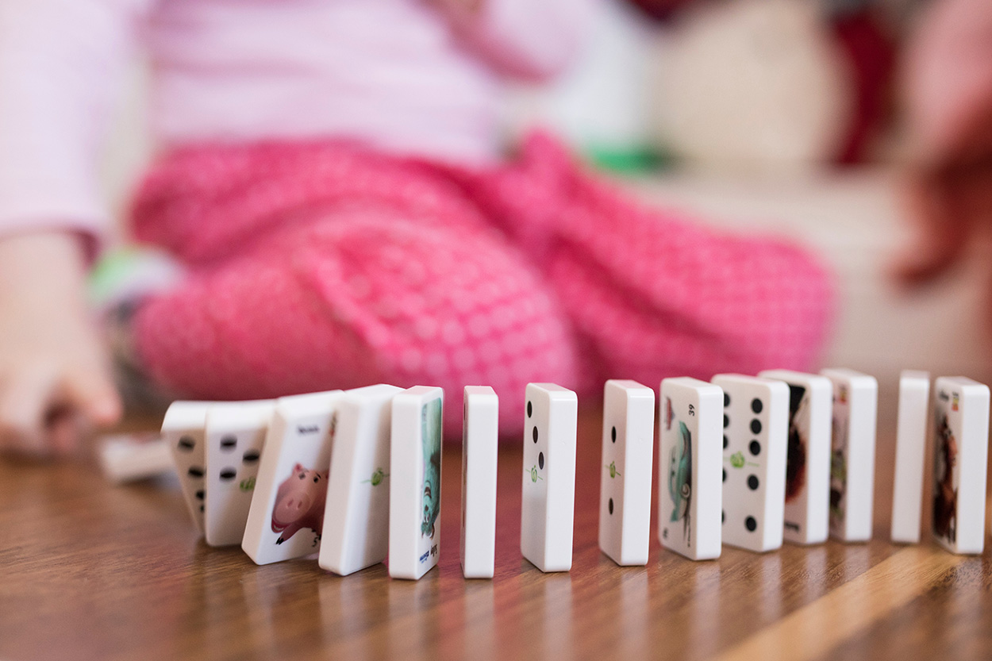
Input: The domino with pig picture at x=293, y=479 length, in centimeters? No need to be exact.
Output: Around 4 cm
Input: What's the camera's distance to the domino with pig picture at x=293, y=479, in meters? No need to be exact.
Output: Around 0.27 m
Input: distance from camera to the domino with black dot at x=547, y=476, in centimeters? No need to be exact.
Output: Around 27 cm
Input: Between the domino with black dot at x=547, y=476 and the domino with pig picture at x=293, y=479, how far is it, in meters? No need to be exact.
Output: Around 0.06 m
